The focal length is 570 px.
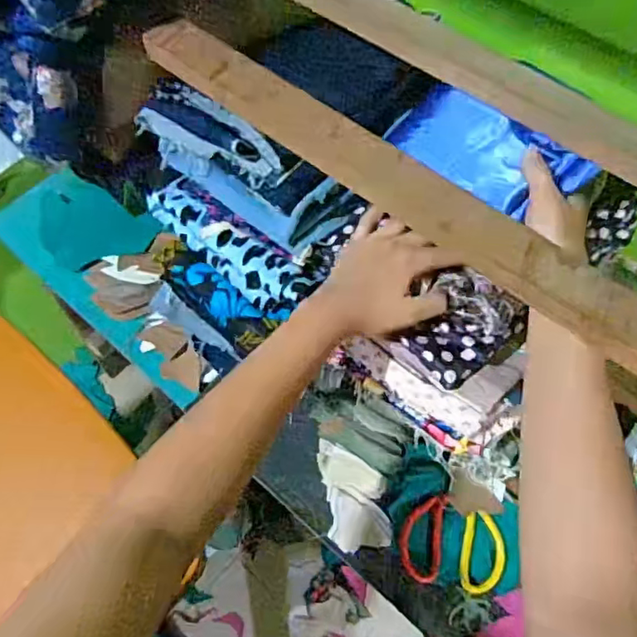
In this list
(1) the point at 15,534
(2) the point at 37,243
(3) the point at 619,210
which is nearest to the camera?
(3) the point at 619,210

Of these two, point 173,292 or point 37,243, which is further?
point 37,243

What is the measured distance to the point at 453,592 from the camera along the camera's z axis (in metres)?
0.694

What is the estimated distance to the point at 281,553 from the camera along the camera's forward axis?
1.301 meters

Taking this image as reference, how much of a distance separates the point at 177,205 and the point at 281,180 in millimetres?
120

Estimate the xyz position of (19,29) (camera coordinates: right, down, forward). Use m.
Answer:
(-0.229, -0.221, 0.437)

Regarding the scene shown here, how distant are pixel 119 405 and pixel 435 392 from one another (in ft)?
3.978

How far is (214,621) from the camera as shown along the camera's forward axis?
1235mm

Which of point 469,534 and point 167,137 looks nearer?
point 167,137

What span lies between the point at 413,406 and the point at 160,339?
47.4cm

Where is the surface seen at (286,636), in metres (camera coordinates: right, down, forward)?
(-0.070, 0.698, 1.242)

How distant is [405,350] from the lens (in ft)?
1.595

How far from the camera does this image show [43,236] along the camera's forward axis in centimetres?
97.8

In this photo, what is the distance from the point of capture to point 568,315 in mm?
350

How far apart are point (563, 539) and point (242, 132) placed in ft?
1.286

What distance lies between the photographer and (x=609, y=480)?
1.174ft

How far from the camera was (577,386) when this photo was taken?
374 millimetres

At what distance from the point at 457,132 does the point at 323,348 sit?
0.689ft

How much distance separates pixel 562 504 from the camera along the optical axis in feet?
1.186

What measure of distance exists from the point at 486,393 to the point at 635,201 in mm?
224

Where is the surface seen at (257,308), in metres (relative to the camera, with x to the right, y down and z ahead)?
(-0.057, -0.010, 0.529)

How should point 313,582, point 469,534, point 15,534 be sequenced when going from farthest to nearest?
point 313,582 → point 15,534 → point 469,534
